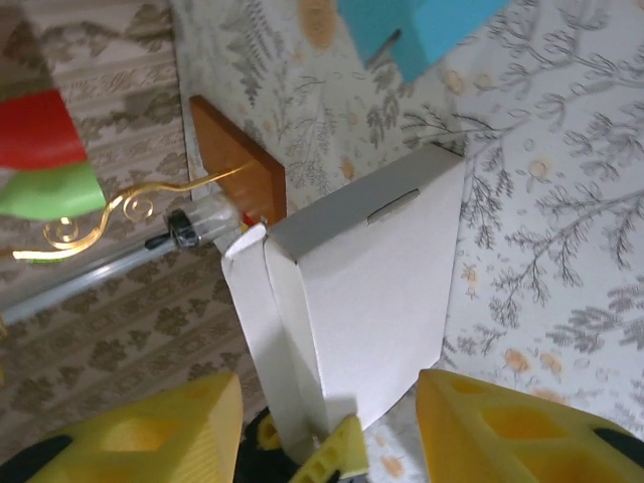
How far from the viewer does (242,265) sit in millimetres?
188

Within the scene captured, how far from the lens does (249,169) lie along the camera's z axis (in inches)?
18.72

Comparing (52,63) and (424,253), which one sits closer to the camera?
(424,253)

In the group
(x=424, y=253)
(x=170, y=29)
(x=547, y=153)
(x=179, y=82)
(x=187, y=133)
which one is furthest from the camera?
(x=187, y=133)

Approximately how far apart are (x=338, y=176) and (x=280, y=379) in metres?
0.189

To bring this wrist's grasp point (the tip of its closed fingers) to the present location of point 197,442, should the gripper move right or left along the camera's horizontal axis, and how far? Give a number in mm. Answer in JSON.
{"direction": "left", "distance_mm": 22}

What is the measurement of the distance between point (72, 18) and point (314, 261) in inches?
19.11

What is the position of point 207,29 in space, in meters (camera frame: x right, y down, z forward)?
(-0.133, -0.240, 0.442)

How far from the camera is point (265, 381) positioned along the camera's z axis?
9.44 inches

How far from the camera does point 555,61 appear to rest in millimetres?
176

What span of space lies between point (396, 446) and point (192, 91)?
1.892ft

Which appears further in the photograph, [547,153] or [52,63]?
[52,63]

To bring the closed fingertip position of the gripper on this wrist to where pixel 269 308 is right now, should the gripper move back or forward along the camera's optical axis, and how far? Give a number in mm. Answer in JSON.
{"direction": "forward", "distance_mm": 120}

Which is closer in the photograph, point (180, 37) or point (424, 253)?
point (424, 253)

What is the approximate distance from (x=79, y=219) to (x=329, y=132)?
60.5 centimetres

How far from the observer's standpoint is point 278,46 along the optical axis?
347 mm

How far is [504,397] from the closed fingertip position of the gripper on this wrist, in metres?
0.039

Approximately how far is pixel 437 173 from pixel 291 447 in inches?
8.81

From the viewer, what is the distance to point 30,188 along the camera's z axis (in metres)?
0.463

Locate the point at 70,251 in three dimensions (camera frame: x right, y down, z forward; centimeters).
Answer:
(-29.5, 1.1, 45.3)

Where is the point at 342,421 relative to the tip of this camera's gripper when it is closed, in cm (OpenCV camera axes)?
(1.1, 9.0, 18.0)

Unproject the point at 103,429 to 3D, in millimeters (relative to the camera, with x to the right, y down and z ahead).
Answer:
(-38, 32, 66)

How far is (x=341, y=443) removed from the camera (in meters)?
0.265

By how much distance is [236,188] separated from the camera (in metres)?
0.539

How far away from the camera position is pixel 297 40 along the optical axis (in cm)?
32.1

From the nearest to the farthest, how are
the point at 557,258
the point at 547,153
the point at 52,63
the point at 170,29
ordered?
the point at 547,153
the point at 557,258
the point at 52,63
the point at 170,29

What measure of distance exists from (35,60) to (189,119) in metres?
0.210
